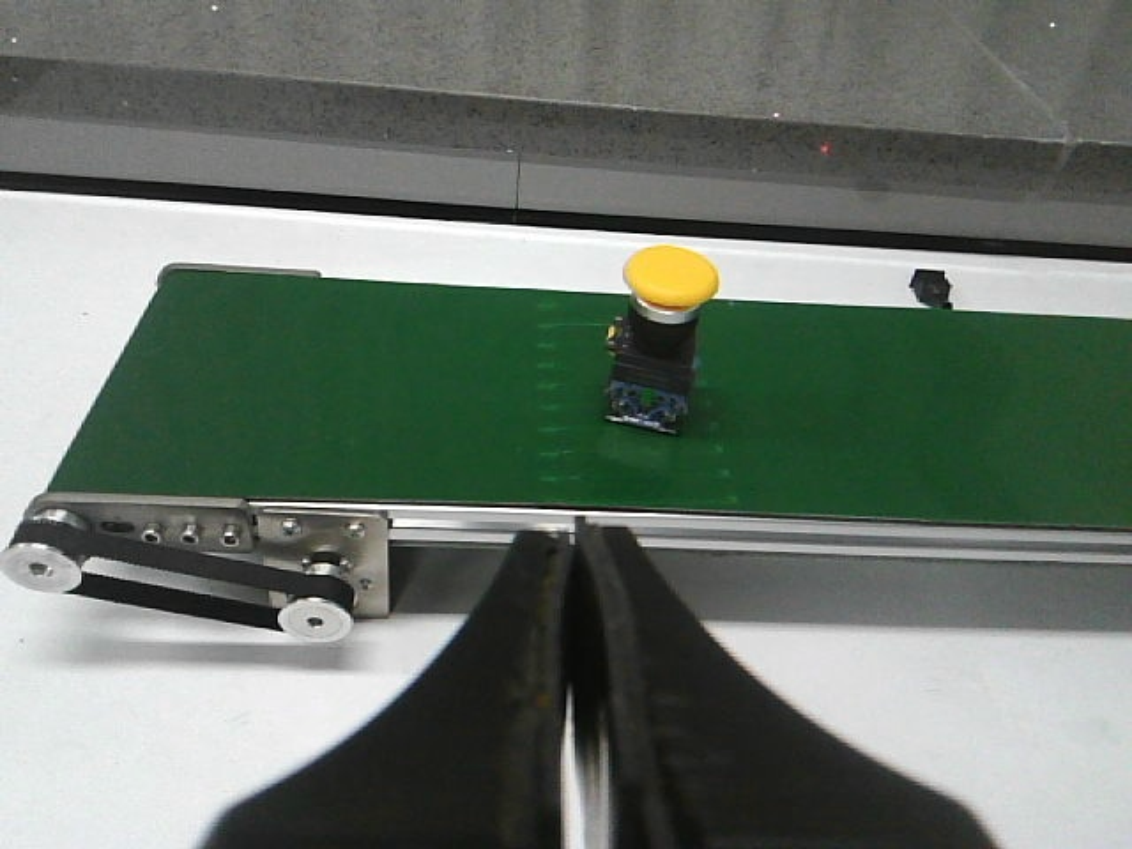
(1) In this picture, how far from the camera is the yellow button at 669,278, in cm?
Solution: 33.7cm.
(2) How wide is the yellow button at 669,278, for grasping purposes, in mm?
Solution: 36mm.
